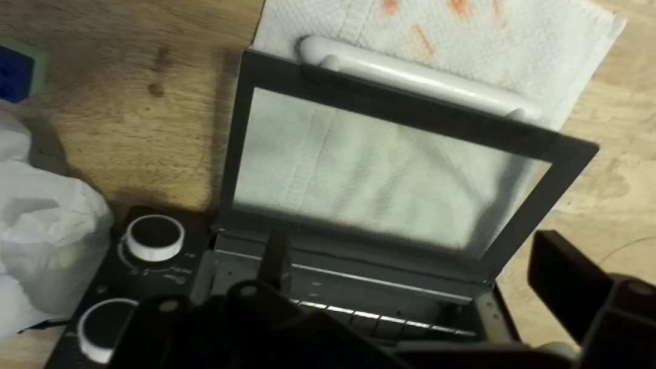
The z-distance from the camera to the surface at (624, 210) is 44 centimeters.
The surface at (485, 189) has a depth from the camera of 42 centimeters.
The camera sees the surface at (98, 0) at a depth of 33 centimeters.
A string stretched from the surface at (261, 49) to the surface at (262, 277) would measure 26 centimeters.
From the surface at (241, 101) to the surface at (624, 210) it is 38 centimeters.
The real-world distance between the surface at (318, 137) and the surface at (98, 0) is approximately 20 centimeters.
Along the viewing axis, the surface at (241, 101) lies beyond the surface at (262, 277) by 21 centimeters.
